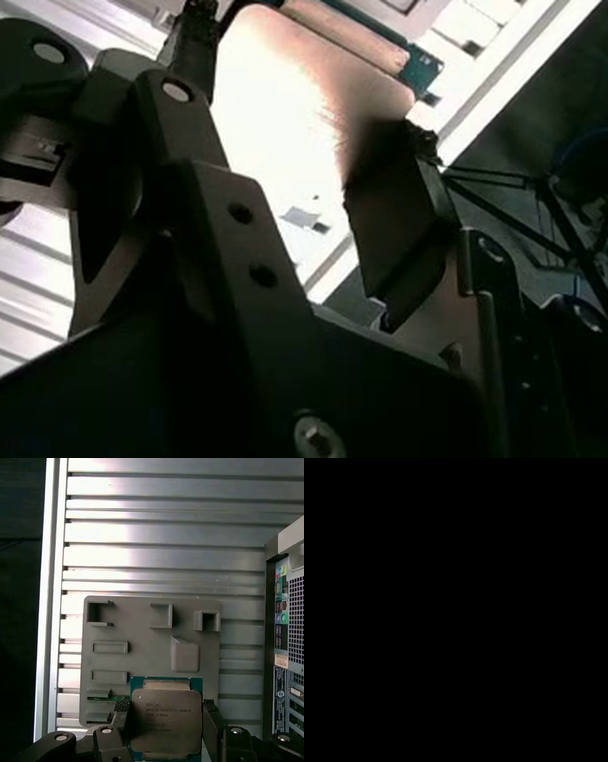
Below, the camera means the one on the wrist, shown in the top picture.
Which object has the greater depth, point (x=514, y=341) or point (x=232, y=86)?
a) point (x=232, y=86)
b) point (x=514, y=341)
a) point (x=232, y=86)

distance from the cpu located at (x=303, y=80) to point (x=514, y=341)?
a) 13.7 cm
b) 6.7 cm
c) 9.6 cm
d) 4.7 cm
b) 6.7 cm

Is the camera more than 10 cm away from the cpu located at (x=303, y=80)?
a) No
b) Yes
b) Yes

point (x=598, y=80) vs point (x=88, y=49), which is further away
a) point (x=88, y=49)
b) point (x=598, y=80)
b) point (x=598, y=80)

